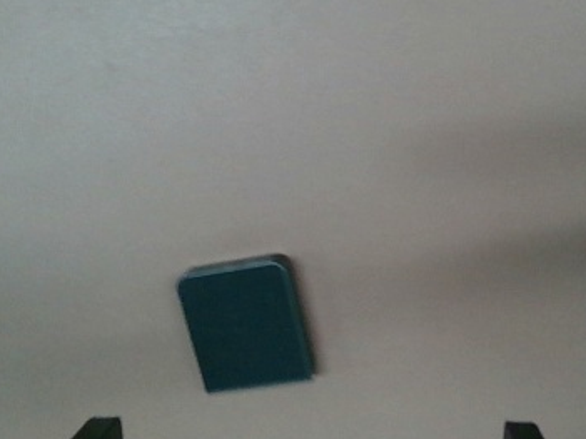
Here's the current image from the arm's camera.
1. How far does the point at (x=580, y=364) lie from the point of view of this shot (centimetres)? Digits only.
38.9
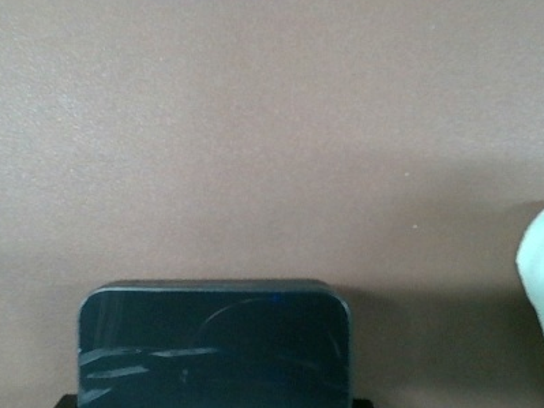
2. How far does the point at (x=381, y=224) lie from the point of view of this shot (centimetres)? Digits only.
16.5
